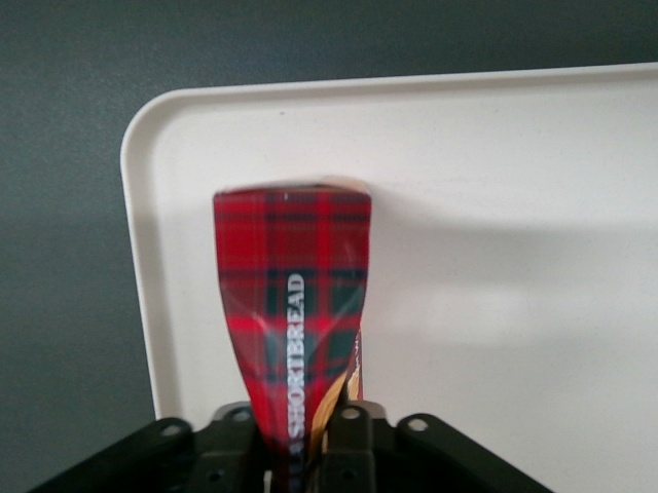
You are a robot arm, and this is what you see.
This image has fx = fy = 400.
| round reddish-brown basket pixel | Can't see any round reddish-brown basket |
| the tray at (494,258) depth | 8.2 inches |
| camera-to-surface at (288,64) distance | 7.7 inches |
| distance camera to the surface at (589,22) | 7.5 inches |
